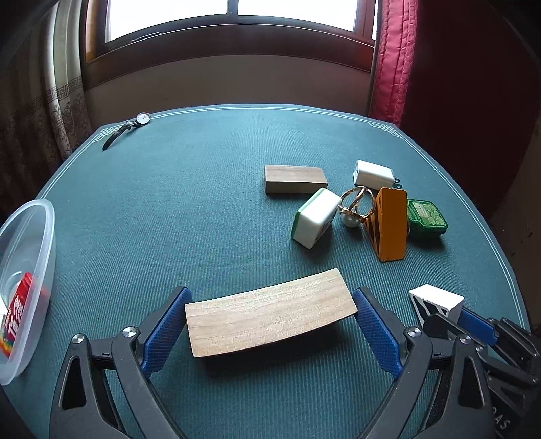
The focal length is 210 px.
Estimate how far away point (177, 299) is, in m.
0.096
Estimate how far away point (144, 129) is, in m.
0.301
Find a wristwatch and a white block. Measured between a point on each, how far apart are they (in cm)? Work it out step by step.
Wristwatch: pixel (143, 118), depth ~ 31.5 cm
White block: pixel (316, 214), depth ~ 13.7 cm
Offset in the image plane ~ 35.3 cm
Depth offset = 31.5 - 13.7 = 17.8 cm
Straight-line distance = sqrt(offset in the image plane**2 + depth offset**2) = sqrt(35.3**2 + 17.8**2) = 39.5 cm
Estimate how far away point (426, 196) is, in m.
0.222
